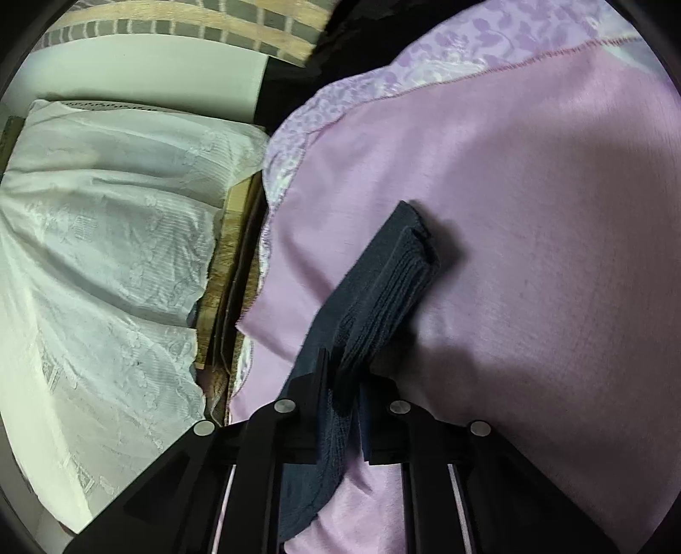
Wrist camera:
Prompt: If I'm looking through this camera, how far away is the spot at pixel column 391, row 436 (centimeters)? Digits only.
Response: 6.8

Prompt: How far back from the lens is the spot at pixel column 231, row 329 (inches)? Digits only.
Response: 19.2

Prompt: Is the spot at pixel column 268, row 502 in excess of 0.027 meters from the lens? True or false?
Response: true

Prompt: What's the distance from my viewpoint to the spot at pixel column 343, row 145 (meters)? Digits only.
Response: 0.176

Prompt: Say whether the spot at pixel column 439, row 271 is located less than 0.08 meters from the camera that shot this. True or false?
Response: false

